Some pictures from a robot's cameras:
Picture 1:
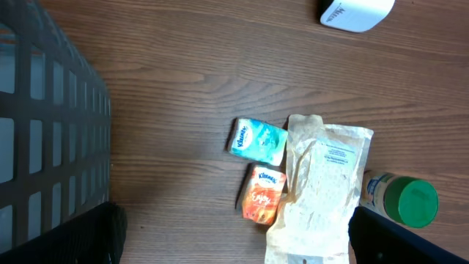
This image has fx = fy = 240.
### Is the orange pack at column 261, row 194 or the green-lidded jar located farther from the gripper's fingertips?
the green-lidded jar

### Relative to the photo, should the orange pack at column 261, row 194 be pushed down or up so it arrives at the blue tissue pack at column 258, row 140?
up

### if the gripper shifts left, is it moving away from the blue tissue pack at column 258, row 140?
yes

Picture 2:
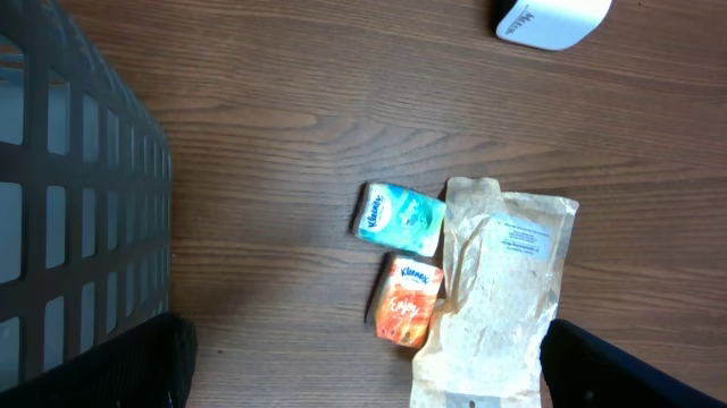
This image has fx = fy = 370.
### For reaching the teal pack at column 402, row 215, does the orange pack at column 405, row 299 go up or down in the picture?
up

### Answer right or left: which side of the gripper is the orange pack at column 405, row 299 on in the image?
right

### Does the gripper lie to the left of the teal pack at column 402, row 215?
yes

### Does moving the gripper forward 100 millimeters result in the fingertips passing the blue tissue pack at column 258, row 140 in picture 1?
no

